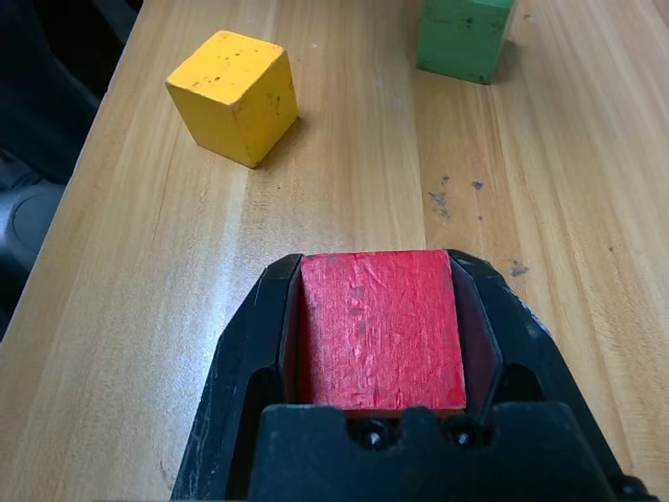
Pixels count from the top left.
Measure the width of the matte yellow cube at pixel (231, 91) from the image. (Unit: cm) I'd say 6.1 cm.
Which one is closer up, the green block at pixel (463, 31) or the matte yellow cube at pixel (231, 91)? The matte yellow cube is nearer.
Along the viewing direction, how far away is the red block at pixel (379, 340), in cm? It's about 10.3 cm away.
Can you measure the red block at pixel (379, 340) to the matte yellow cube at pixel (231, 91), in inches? Just about 4.9 in.
